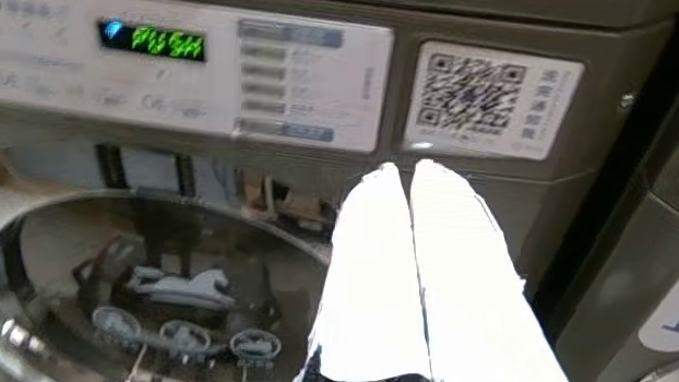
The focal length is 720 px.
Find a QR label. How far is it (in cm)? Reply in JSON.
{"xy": [493, 94], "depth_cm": 46.6}
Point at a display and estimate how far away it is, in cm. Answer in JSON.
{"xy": [144, 39], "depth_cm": 45.1}
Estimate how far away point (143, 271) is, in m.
0.687
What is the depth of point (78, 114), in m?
0.508
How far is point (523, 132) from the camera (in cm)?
48.7
